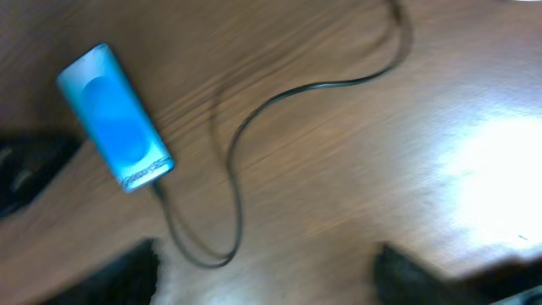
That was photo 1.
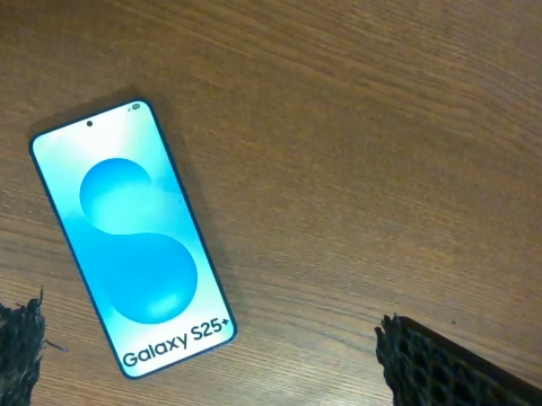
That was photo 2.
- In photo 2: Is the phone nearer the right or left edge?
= left
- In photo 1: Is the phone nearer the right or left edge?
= left
